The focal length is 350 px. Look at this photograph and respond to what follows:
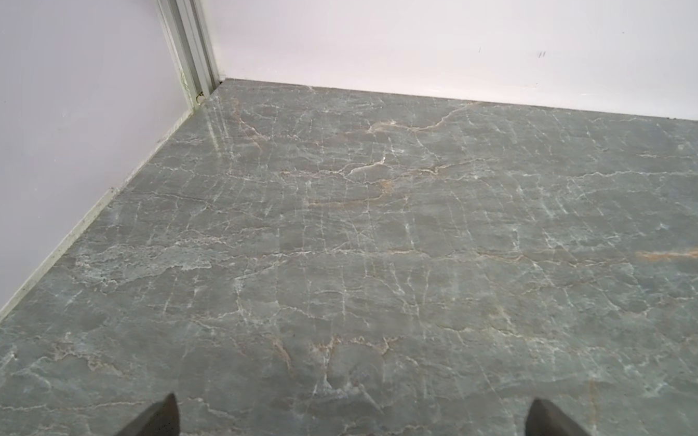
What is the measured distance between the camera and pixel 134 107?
33.3 cm

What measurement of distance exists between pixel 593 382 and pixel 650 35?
0.347 metres

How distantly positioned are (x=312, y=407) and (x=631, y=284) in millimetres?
216

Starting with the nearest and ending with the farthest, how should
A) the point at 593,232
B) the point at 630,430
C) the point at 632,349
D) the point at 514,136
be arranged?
the point at 630,430 < the point at 632,349 < the point at 593,232 < the point at 514,136

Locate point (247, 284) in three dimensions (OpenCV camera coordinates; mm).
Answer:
(-67, 42, 232)

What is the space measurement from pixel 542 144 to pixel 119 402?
378mm

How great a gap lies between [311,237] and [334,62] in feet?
0.817

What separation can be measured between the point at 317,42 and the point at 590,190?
0.316m

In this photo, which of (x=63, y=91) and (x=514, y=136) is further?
(x=514, y=136)

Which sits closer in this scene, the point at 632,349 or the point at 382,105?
the point at 632,349

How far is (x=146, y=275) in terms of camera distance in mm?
237

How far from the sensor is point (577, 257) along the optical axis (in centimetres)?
24.8

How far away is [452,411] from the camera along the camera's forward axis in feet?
0.588

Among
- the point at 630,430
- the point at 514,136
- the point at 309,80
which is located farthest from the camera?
the point at 309,80

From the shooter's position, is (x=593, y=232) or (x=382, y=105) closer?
(x=593, y=232)

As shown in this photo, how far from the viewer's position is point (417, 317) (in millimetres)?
216

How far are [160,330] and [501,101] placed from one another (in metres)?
0.386

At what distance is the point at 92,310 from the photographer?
21.9cm

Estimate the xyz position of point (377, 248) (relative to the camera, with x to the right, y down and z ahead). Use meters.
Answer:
(0.021, 0.021, 0.253)

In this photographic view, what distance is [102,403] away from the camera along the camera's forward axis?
0.596ft

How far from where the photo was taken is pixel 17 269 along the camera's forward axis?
0.233 m

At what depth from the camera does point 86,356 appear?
198 millimetres

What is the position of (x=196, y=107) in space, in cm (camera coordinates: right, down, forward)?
(-17.6, -11.9, 40.4)
